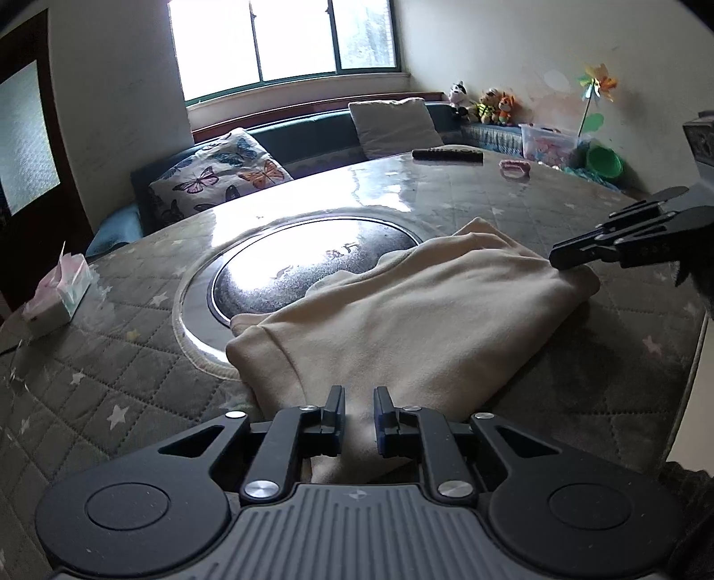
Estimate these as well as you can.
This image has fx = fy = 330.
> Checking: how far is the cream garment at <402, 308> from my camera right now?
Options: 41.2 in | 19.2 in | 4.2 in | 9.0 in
9.0 in
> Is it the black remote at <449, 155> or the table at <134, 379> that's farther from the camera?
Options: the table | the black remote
the black remote
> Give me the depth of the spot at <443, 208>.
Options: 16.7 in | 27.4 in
16.7 in
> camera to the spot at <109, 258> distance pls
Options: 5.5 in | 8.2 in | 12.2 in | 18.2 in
18.2 in
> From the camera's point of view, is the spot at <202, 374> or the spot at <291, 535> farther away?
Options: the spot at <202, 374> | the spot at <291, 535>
the spot at <202, 374>
